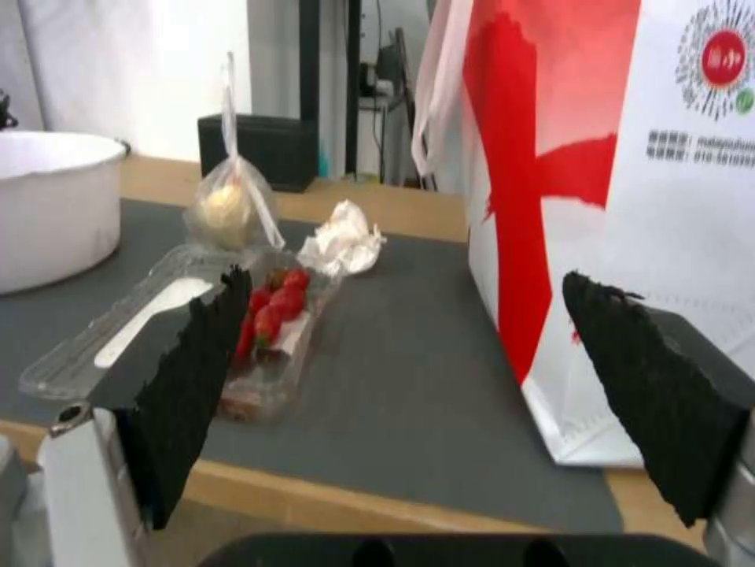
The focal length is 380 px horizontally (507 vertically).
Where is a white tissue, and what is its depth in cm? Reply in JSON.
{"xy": [342, 246], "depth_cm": 49.2}
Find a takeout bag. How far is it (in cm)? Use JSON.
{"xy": [606, 150], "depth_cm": 22.2}
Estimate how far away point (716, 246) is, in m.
0.214
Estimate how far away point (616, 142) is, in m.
0.219
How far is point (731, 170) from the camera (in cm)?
20.3
